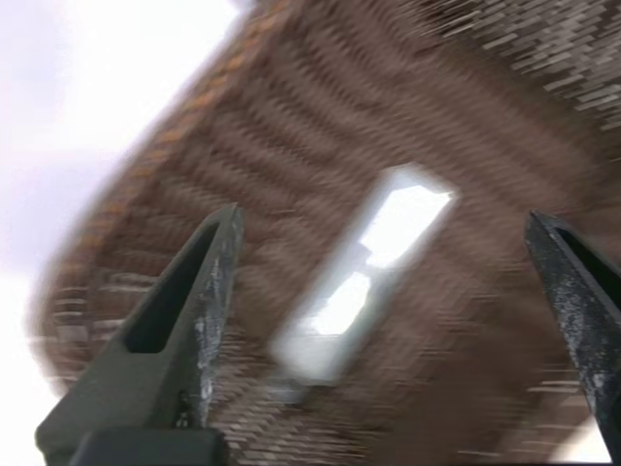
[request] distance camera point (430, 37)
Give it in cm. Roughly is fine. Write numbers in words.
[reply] twenty-five centimetres
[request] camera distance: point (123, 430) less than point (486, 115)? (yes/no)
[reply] yes
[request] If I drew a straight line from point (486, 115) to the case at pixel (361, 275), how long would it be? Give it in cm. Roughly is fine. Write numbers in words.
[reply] twelve centimetres
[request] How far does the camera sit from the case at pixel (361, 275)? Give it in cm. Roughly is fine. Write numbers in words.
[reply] twenty-five centimetres
